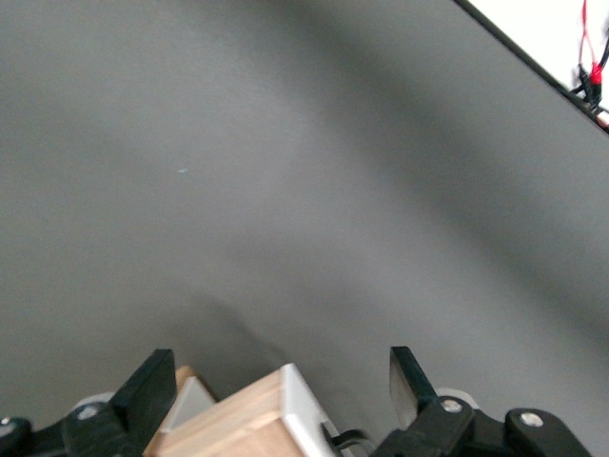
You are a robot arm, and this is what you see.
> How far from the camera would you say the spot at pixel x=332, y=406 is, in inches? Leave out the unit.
20.0
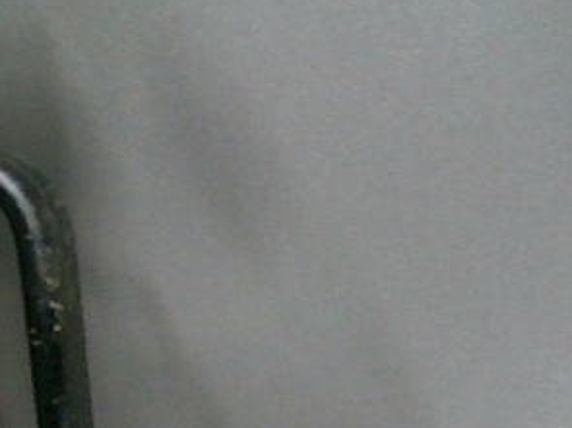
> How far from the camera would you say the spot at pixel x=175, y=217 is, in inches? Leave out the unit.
11.4
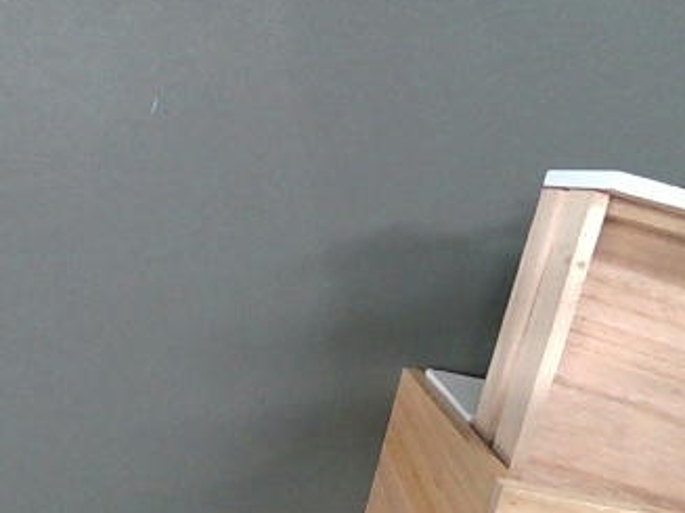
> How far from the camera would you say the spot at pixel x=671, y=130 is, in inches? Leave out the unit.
23.5
